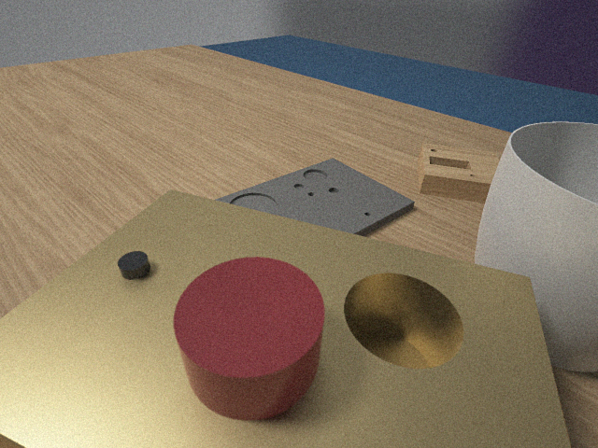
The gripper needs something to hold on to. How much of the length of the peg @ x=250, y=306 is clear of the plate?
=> 1 inch
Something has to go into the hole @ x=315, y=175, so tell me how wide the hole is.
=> 1 inch
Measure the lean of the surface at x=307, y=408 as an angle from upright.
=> 90 degrees
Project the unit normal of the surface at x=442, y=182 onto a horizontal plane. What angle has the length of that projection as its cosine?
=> 1 degree
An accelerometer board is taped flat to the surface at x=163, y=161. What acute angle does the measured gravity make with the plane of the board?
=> 90 degrees
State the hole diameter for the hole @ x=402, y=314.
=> 2 inches
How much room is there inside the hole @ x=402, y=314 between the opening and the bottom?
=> 2 inches
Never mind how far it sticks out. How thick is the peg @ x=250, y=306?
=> 2 inches
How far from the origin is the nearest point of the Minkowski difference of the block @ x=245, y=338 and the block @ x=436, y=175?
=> 8 inches
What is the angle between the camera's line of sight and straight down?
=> 53 degrees
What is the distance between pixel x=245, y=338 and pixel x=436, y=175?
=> 12 inches
